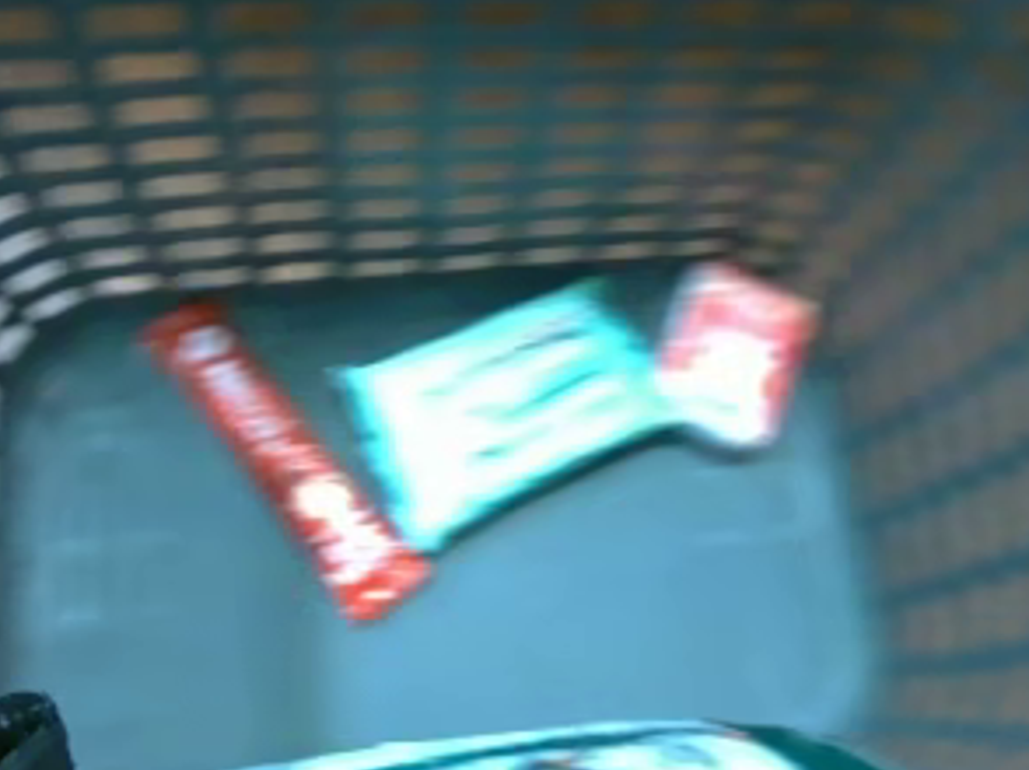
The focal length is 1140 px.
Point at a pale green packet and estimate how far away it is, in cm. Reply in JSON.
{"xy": [512, 400], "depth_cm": 48.2}
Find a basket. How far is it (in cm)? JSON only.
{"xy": [1, 57], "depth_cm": 33.1}
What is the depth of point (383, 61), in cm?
36.7
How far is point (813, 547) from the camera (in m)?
0.51
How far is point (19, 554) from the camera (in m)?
0.44
